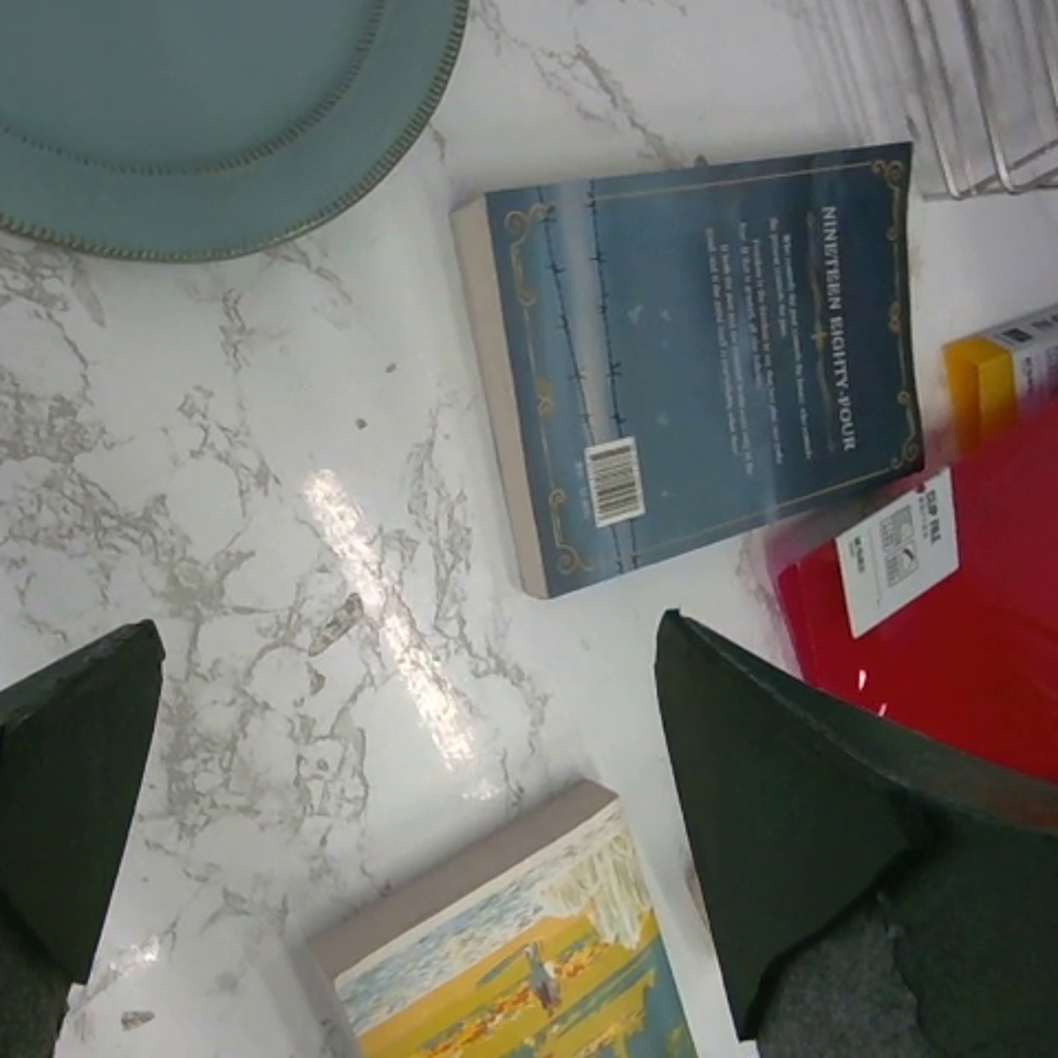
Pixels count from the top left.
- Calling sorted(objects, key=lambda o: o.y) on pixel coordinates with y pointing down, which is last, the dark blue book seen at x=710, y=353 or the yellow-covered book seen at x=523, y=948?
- The yellow-covered book.
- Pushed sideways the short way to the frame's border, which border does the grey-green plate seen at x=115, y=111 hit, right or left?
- Left.
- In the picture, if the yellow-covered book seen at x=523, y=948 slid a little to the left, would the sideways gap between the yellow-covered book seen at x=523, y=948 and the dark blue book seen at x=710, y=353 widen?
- Yes.
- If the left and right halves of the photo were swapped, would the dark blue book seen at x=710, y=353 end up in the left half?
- Yes.
